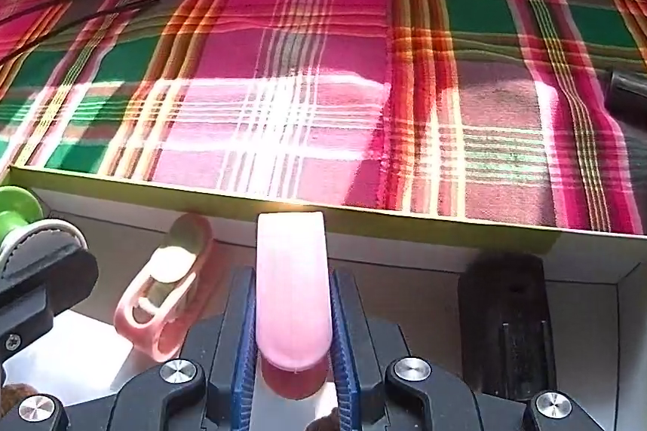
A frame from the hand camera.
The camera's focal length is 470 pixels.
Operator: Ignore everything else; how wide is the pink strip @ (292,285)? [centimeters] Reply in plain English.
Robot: Edge to edge, the pink strip @ (292,285) spans 1.7 cm.
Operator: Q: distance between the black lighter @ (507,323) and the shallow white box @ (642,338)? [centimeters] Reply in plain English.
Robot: The distance from the black lighter @ (507,323) to the shallow white box @ (642,338) is 4.9 cm.
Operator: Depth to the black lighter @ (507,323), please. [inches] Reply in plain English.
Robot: The depth of the black lighter @ (507,323) is 4.5 in.
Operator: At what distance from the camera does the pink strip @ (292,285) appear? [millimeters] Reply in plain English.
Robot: The pink strip @ (292,285) has a depth from the camera of 105 mm.
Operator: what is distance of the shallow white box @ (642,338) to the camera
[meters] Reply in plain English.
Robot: The shallow white box @ (642,338) lies at roughly 0.103 m from the camera.
